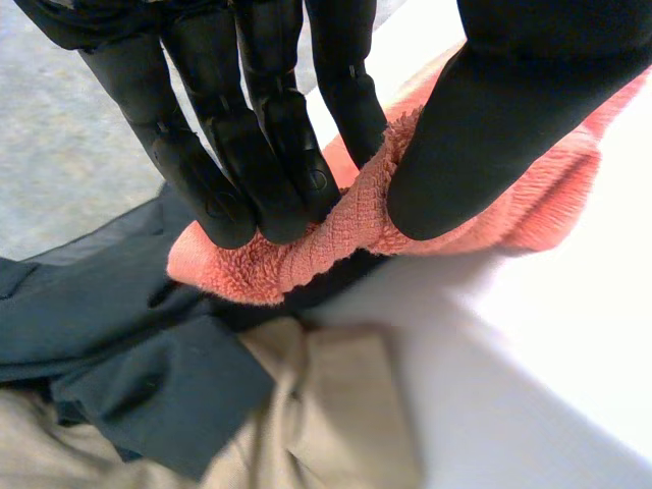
> Along the viewing direction, how far away is point [120, 272]?
About 0.24 m.
> How far into the scene is the beige garment located at [336, 409], counting from the camera?
About 0.17 m.
> Give the depth of the dark garment located at [123, 337] relative to the camera.
About 0.22 m.
